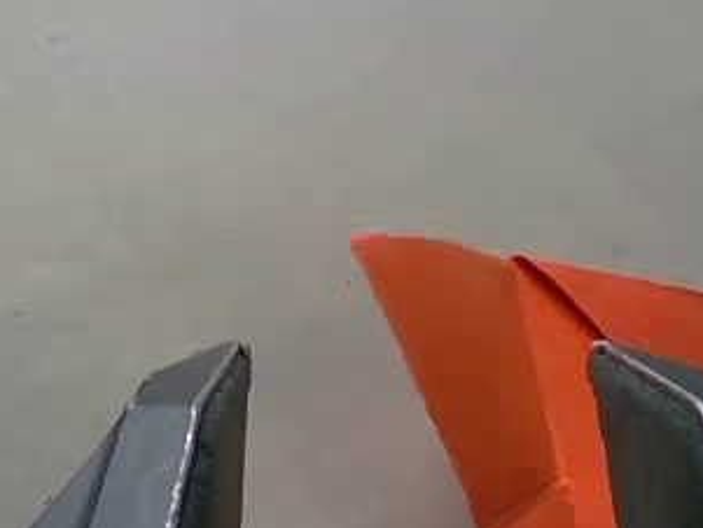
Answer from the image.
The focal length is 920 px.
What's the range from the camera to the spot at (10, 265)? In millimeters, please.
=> 169mm
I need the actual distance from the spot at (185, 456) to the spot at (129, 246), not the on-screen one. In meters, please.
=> 0.110m
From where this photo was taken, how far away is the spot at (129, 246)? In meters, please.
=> 0.175m
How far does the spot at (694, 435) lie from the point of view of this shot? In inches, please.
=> 2.9in
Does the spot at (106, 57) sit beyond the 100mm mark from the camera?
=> Yes
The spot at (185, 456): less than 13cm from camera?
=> Yes
